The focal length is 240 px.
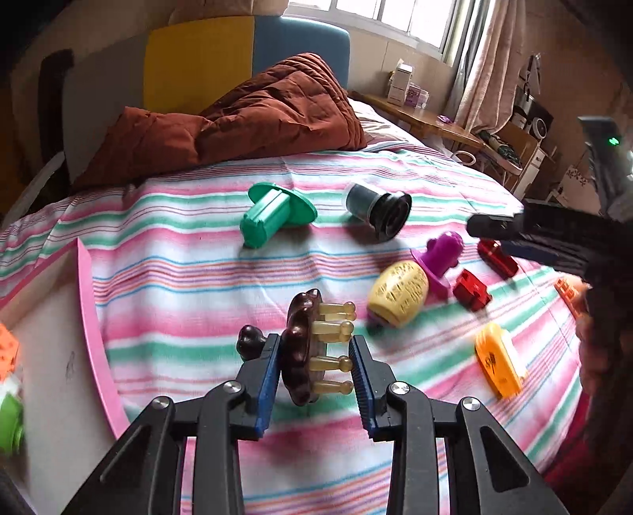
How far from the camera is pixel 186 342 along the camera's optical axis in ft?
0.484

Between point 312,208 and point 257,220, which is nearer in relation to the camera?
point 257,220

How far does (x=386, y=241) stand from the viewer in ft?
0.835

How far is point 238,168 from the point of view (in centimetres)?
30.2

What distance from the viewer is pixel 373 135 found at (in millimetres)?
475

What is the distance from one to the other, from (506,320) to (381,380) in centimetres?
23.4

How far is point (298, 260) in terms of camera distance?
0.216 metres

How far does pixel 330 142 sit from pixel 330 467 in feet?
1.407

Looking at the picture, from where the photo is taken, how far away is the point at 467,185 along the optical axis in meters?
0.427

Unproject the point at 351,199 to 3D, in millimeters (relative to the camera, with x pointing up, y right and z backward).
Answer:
(81, 38, -245)

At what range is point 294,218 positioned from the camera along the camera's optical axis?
0.235 m

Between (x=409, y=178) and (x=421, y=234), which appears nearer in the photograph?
(x=421, y=234)

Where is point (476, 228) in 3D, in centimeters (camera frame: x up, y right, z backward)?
(3.6, 11.9, -14.9)

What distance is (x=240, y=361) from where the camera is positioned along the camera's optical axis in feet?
0.490

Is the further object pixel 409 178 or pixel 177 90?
pixel 177 90

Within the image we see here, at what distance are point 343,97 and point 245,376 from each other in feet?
1.788

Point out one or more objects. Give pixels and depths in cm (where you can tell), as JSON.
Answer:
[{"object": "dark brown massage brush", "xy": [300, 349], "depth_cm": 10.2}, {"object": "striped bed cover", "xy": [190, 277], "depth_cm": 18.3}, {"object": "pink-rimmed tray", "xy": [89, 300]}]

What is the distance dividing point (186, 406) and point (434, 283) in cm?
20.9
